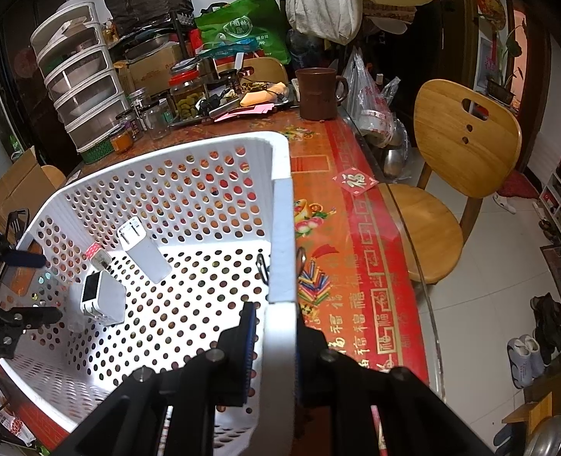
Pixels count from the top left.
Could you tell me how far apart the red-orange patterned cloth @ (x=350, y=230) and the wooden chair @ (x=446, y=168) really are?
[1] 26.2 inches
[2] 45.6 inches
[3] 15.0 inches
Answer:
1
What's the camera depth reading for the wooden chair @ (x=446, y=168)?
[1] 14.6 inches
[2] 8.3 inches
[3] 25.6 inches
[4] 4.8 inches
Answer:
3
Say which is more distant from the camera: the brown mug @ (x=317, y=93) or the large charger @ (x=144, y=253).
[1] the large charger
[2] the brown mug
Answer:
2
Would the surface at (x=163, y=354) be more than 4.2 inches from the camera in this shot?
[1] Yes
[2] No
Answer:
1
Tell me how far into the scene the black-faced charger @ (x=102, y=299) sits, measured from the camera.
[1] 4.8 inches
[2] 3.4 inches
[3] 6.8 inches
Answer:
3
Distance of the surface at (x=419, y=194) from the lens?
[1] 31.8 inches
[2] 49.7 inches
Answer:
1
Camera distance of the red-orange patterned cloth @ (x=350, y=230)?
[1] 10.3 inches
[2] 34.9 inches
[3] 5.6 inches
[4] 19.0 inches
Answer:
1
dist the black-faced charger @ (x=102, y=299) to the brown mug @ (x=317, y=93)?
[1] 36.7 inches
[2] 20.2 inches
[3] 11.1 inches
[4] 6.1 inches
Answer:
2
